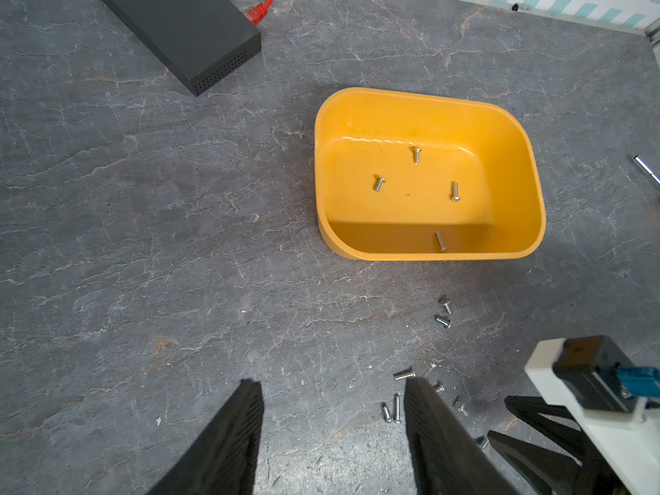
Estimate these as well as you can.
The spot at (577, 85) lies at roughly 0.445 m from the camera.
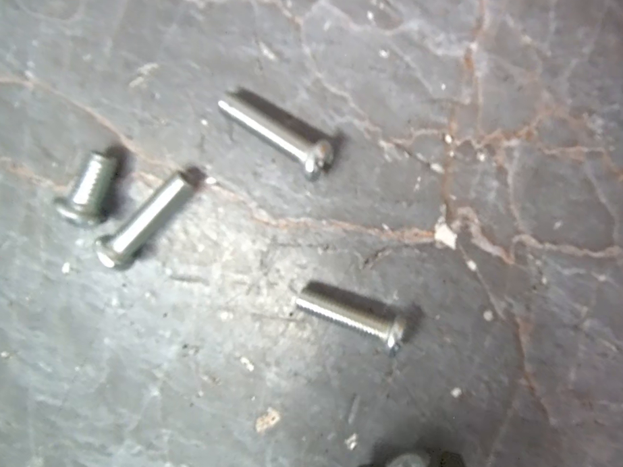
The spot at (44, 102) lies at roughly 0.104 m from the camera.
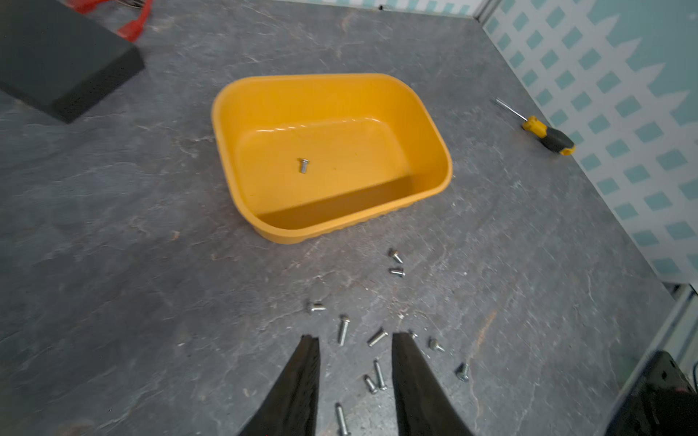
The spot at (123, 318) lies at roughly 0.195 m from the camera.
